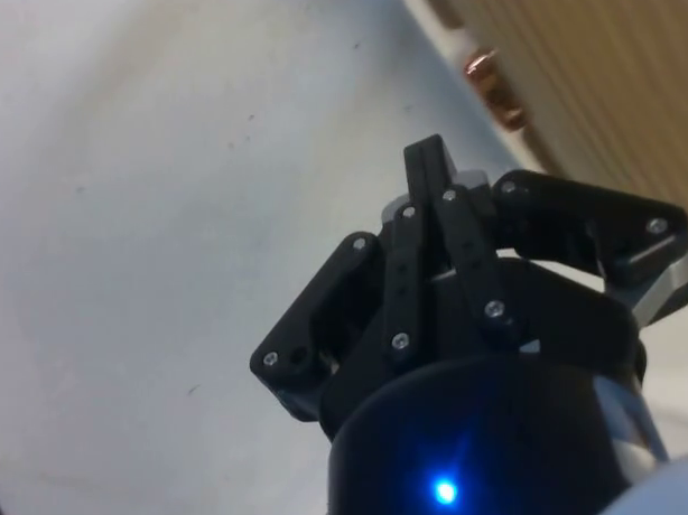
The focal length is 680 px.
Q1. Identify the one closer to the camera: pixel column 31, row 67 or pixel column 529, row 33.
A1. Pixel column 529, row 33 is in front.

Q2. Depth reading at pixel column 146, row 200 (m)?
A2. Roughly 0.512 meters.

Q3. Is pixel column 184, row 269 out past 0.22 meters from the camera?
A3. Yes

